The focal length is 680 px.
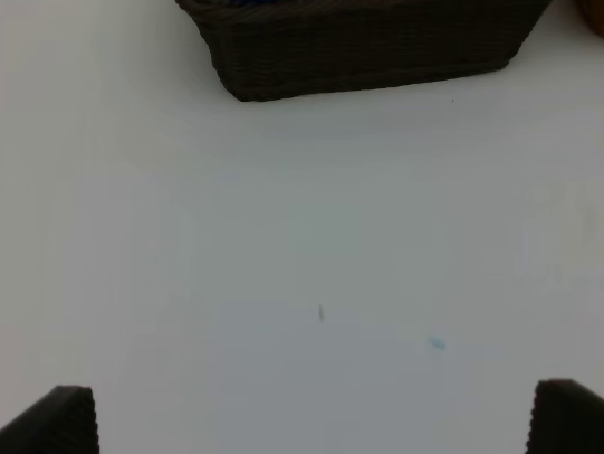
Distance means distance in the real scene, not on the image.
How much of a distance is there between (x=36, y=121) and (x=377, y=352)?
0.302m

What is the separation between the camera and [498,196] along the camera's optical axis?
1.514 feet

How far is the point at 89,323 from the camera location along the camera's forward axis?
0.392m

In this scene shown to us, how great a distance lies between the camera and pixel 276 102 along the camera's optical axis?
0.519m

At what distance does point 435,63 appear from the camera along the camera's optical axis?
513mm

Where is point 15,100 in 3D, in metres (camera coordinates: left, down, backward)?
(0.216, -0.095, -0.511)

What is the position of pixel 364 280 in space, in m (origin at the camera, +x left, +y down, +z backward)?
(-0.038, 0.032, -0.415)

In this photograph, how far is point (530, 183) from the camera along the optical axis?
0.470 m

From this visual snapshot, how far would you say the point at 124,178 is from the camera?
1.524ft

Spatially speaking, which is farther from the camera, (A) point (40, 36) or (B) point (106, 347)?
(A) point (40, 36)

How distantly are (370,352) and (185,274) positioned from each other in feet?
0.399

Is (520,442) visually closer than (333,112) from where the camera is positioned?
Yes

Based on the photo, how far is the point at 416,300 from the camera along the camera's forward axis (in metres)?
0.407

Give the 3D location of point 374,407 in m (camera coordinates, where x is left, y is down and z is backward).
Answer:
(-0.039, 0.096, -0.363)

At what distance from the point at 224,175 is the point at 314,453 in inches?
8.01

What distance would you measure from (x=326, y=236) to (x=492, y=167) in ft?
0.438

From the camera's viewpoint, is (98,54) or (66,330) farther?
(98,54)

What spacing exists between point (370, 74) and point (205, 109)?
0.412 feet

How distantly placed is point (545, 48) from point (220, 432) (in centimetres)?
40.9

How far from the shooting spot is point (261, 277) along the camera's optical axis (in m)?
0.415

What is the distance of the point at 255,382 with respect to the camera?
37.0 centimetres
